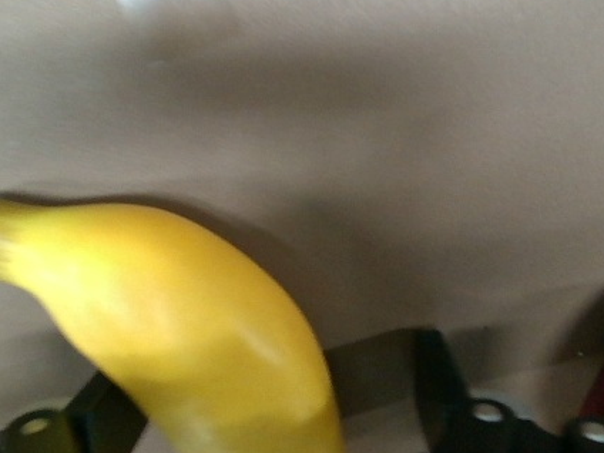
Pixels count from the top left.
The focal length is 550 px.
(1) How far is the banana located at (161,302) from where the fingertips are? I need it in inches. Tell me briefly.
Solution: Measured from the fingertips, the banana located at (161,302) is 2.5 inches away.
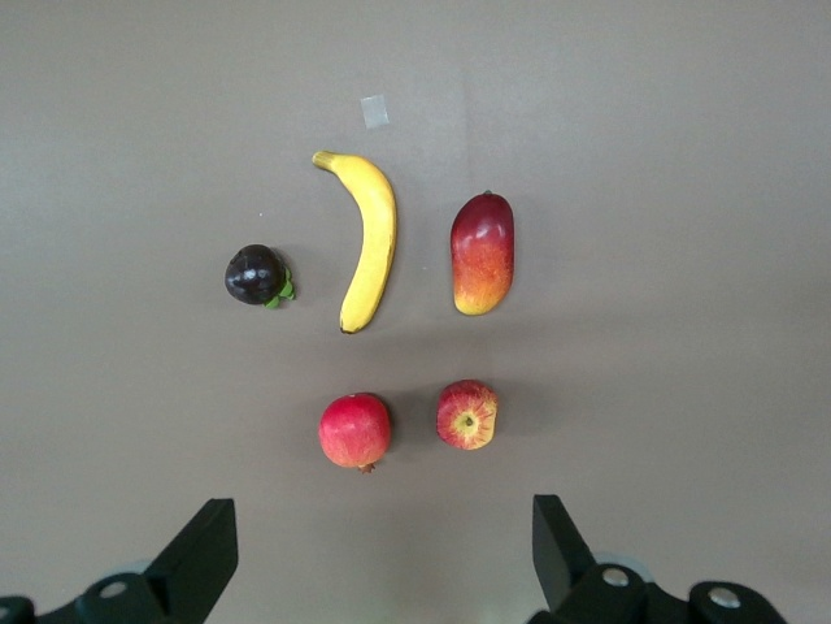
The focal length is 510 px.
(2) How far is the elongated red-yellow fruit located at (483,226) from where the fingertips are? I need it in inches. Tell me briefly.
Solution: Measured from the fingertips, the elongated red-yellow fruit located at (483,226) is 13.9 inches away.
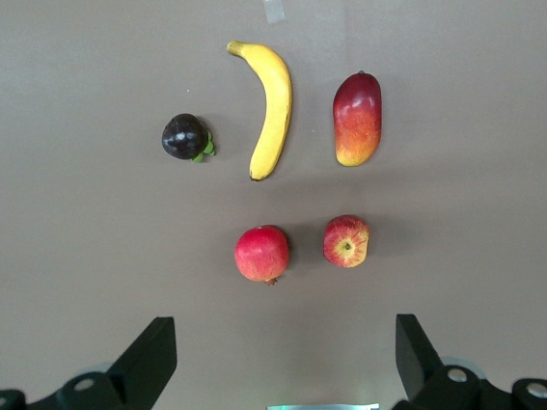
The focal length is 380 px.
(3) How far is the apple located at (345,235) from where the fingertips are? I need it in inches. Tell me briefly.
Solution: Measured from the fingertips, the apple located at (345,235) is 13.7 inches away.
